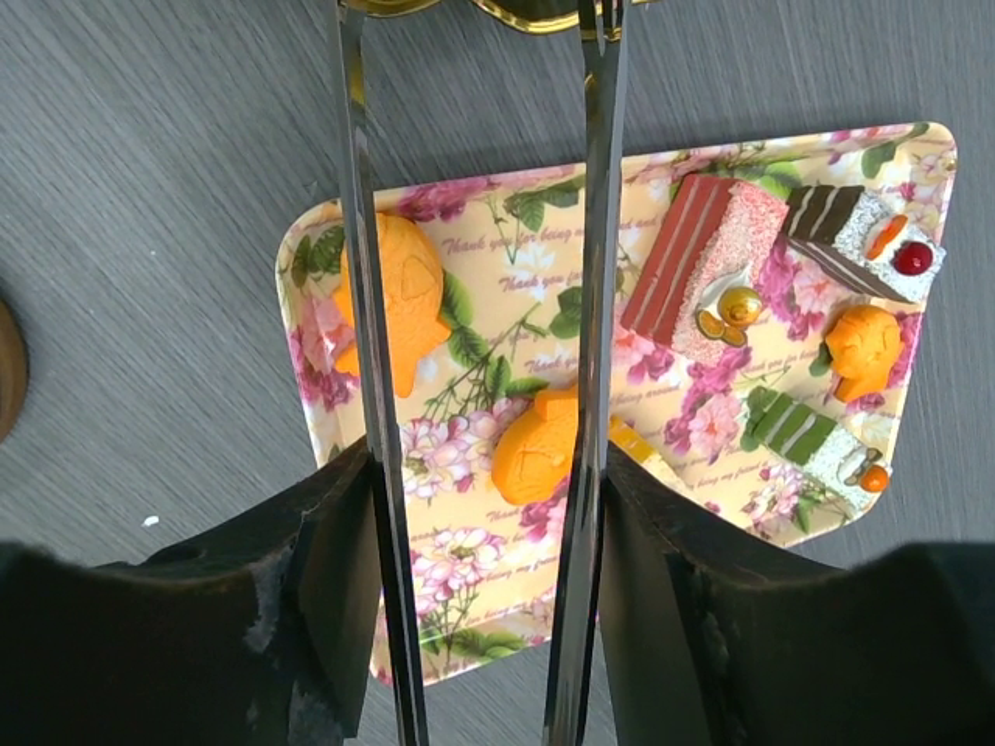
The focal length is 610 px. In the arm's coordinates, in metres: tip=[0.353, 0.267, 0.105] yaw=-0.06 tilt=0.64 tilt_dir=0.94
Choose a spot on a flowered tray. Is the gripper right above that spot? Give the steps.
Flowered tray: pixel (506, 232)
Spot straight below the gripper: (416, 359)
Offset right in the image ~ 0.038 m
Offset up in the image ~ 0.040 m
Image right, in the arm's axes = (cos(yaw), sin(yaw)) = (cos(-0.06), sin(-0.06)) = (0.998, -0.060)
Image up, in the arm's axes = (-sin(yaw), cos(yaw)) = (0.060, 0.998)
Move = offset right * image right + offset up * image up = 0.038 * (0.998, -0.060) + 0.040 * (0.060, 0.998) = (0.040, 0.038) m
Goal = tip + move = (0.353, 0.267) + (0.040, 0.038) = (0.393, 0.305) m
Distance to move = sqrt(0.040**2 + 0.038**2) = 0.055 m
Lined up (within 0.02 m)? 0.055 >= 0.02, so no
